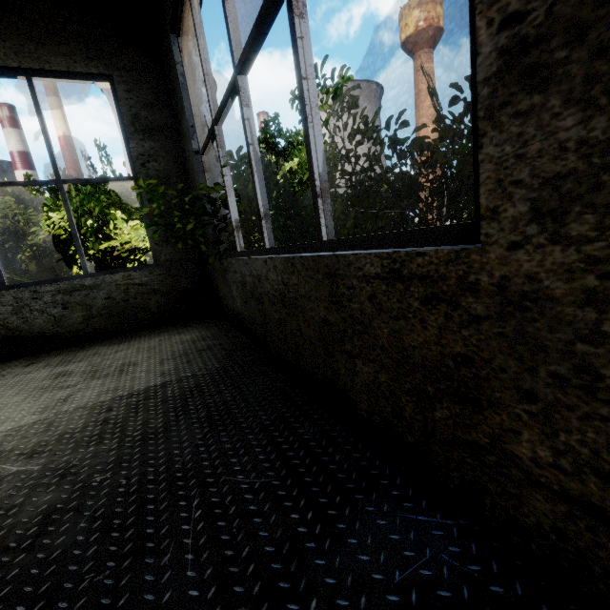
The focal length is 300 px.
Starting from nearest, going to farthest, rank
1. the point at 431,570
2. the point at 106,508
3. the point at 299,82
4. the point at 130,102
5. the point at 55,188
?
1. the point at 431,570
2. the point at 106,508
3. the point at 299,82
4. the point at 130,102
5. the point at 55,188

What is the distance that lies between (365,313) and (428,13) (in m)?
73.6

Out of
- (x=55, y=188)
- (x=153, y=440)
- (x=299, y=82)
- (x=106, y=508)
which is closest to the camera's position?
(x=106, y=508)

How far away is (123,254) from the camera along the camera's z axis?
28.9ft

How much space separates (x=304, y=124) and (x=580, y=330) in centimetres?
143

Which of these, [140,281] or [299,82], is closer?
[299,82]

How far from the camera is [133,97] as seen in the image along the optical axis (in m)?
4.30

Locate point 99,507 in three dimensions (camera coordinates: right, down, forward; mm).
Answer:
(-894, 882, 1328)

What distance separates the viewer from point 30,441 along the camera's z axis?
1.95m

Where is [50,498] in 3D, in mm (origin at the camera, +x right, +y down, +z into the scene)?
(-1190, 905, 1424)

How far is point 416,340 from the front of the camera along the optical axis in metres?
1.07

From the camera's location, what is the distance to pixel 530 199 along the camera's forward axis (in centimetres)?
66

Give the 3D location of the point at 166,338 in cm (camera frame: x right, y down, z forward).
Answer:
(-182, 45, 401)

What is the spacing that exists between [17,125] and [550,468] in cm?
8820

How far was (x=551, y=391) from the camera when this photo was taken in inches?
27.9

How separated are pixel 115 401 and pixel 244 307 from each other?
4.63 feet

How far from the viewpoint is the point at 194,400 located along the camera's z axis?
2.18 meters

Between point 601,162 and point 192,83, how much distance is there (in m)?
4.38

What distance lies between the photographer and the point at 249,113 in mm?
2250

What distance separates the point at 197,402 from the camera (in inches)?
84.4

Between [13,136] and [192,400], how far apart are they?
85.4 meters

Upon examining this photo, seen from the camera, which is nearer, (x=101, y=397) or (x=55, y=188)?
(x=101, y=397)
